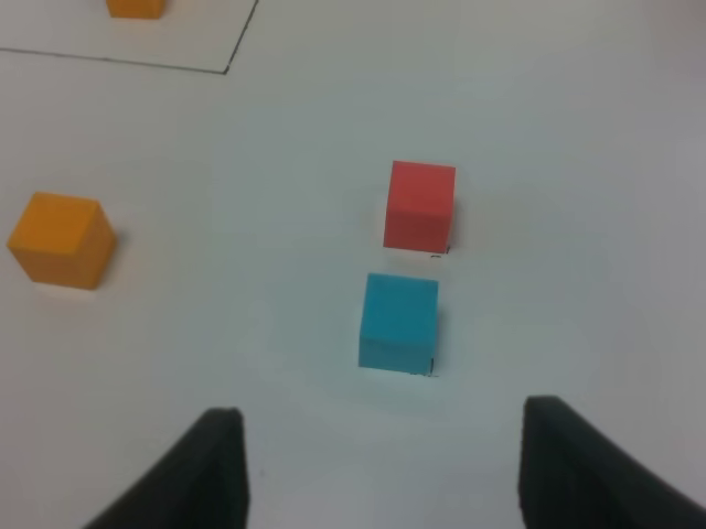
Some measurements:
[request] Is the separation between the orange cube at (61, 239) and the tool tip below 500 millimetres? Return a boolean.
[reply] True
[request] Is the separation between the blue cube at (398, 321) and the tool tip below 200 millimetres? Return a boolean.
[reply] False
